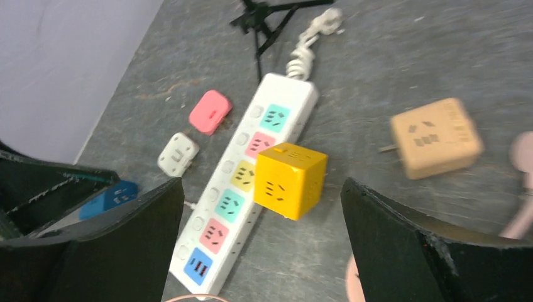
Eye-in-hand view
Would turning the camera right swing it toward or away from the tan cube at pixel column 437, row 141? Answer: toward
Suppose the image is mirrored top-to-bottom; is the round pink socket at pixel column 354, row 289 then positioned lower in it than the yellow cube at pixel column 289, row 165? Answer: no
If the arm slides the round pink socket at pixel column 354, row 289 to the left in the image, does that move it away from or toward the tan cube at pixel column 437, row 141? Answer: away from
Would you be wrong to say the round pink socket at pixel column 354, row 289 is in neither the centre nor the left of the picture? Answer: no
